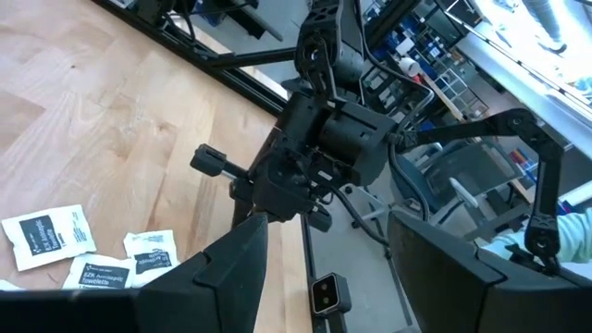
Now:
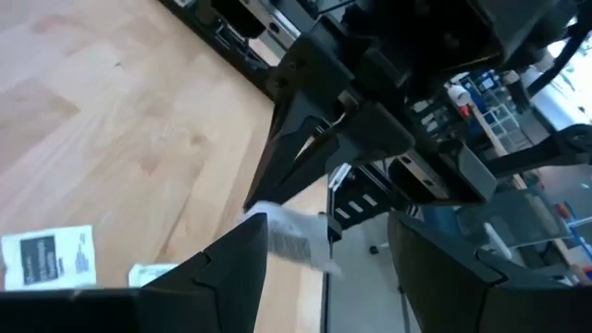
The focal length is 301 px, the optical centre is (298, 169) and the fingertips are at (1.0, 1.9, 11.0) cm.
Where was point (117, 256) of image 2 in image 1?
[110, 228]
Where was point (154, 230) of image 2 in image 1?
[138, 206]
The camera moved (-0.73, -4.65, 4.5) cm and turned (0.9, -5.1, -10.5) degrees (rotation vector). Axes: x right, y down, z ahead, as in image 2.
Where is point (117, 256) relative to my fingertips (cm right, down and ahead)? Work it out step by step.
In image 1: (110, 228)
Lens distortion: small
Without the rotation = (110, 228) rotated by (-0.9, 5.1, 10.5) degrees = (137, 199)
Parallax in y = 199 - 256 = -57 px
Pixels from centre = 199 - 169 = 30 px
Depth = (focal length * move down - pixels from centre * move ahead) / parallax = (301 * (-4.65) - 30 * 4.5) / (-57) = (-1399.65 - 135) / (-57) = -1534.65 / (-57) = 26.9 cm
Right of the camera ≈ -16.3 cm
Down from the camera ≈ 7.9 cm
Offset = (right, down, depth) - fingertips = (-16.3, 7.9, 26.9) - (1.0, 1.9, 11.0) = (-17.3, 6.0, 15.9) cm
Between the fingers? no
